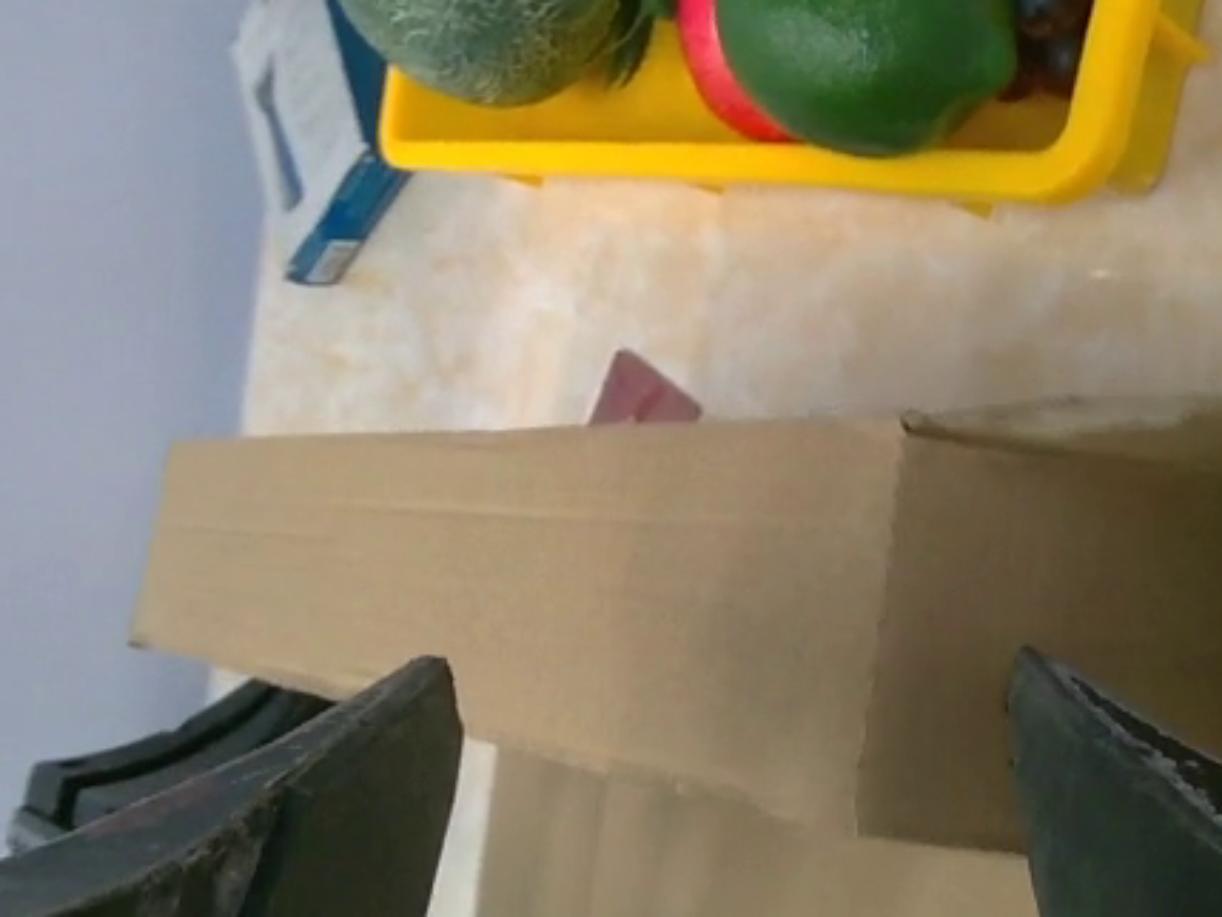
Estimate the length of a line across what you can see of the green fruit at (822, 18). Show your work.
True size: about 7.6 cm
Edges: (716, 18), (1012, 18)
Apparent size = 1012 - 716 = 296 px
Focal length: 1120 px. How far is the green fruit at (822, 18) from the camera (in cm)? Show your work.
Depth = focal length * true size / apparent size = 1120 * 7.6 / 296 = 28.8 cm
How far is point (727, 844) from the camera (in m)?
0.426
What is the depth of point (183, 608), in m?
0.295
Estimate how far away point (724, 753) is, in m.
0.164
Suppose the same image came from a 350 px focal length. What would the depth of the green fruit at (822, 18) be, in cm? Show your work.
Depth = focal length * true size / apparent size = 350 * 7.6 / 296 = 9.0 cm
